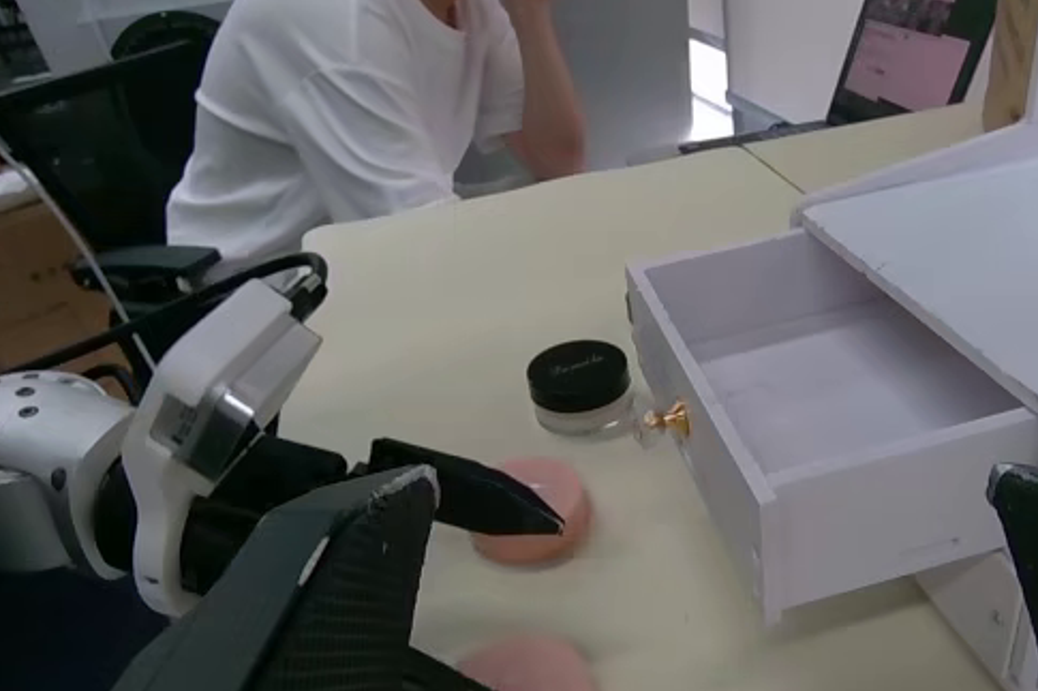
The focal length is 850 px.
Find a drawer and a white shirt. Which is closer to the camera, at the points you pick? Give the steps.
Drawer: pixel (758, 351), depth ≈ 35.0 cm
White shirt: pixel (345, 101), depth ≈ 88.1 cm
Depths: 35.0 < 88.1
Closer to the camera: drawer
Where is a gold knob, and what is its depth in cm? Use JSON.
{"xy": [677, 420], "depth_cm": 28.2}
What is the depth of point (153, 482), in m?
0.243
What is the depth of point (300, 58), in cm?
87.6
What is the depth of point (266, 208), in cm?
99.2
